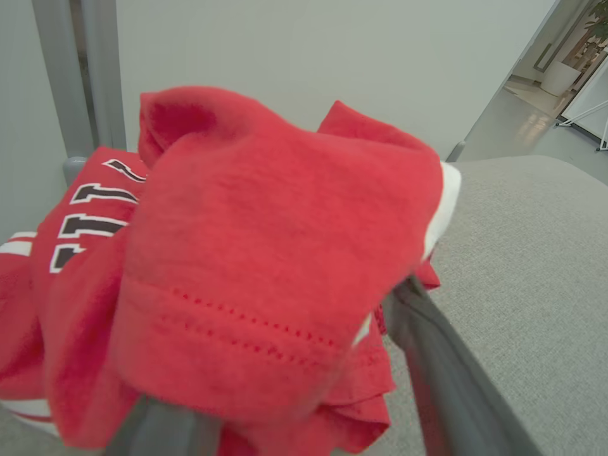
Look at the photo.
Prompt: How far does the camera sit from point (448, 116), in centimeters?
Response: 88.6

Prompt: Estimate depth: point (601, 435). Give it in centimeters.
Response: 20.9

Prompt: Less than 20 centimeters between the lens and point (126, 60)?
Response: No.

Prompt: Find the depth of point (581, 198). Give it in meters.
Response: 0.559

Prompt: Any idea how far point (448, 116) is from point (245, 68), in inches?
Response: 25.4

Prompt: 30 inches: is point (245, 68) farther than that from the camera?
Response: No.

